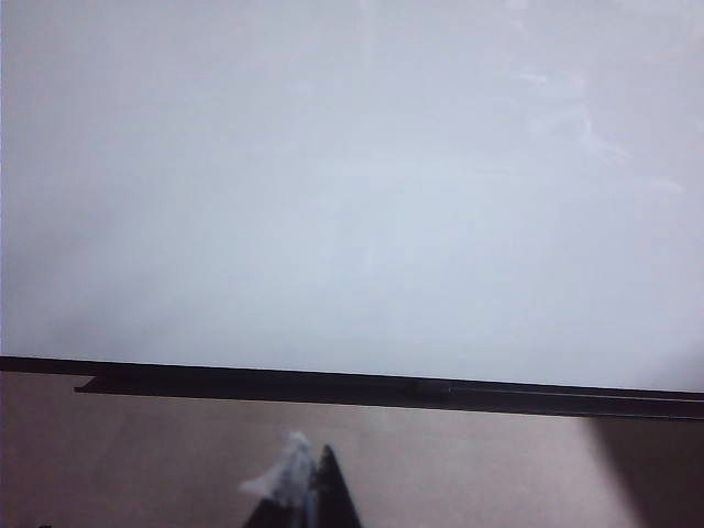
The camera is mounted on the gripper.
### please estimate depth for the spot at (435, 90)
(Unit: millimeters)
~338 millimeters

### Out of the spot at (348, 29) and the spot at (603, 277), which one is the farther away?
The spot at (603, 277)

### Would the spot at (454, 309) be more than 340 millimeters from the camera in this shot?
Yes

